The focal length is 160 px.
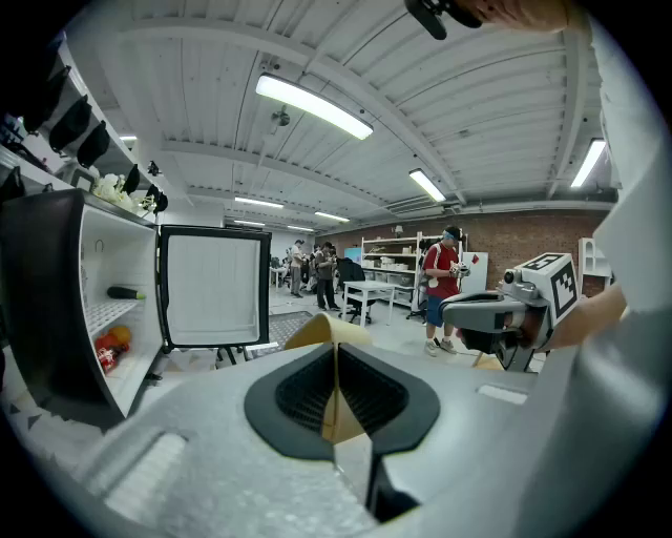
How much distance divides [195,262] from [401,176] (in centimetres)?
358.2

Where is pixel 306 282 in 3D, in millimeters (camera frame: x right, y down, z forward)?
(-883, 463, 4755)

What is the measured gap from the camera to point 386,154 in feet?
7.50

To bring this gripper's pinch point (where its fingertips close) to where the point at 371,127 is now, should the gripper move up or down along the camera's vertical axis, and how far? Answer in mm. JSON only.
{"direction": "up", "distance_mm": 1518}

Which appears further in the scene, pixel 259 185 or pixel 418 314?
pixel 259 185

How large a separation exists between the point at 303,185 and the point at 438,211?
11.726ft

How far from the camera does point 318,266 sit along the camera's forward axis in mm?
3605

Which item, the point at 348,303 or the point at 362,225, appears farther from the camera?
the point at 362,225

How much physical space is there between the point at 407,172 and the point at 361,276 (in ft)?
7.73

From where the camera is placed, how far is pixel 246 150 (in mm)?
2214

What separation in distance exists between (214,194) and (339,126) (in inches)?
161.88

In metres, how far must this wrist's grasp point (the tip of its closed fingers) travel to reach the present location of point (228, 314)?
0.60

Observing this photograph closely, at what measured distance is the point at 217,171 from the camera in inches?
107.38

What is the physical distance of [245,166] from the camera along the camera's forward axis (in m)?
2.69

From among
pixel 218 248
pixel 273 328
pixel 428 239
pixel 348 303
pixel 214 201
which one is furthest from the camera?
pixel 214 201

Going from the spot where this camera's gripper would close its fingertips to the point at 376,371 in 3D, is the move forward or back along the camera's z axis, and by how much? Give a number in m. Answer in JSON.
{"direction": "back", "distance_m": 0.047}

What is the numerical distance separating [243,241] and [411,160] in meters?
3.01

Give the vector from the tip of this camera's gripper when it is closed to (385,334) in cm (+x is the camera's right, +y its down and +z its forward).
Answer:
(83.4, 107.3, 234.0)

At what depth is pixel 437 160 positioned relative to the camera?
1.95 metres

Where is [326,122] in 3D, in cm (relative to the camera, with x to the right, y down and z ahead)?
(-12.1, -192.5, 167.7)

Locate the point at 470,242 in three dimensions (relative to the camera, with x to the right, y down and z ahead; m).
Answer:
(3.319, -0.605, 3.164)

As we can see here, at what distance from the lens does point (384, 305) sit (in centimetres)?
396.8

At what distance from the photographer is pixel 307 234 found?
5.51 metres

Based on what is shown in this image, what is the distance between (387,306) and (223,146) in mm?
4868

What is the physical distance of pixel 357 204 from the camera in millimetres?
4666

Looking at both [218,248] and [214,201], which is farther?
[214,201]

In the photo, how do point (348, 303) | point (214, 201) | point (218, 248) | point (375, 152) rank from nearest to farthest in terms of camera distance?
point (218, 248) → point (375, 152) → point (348, 303) → point (214, 201)
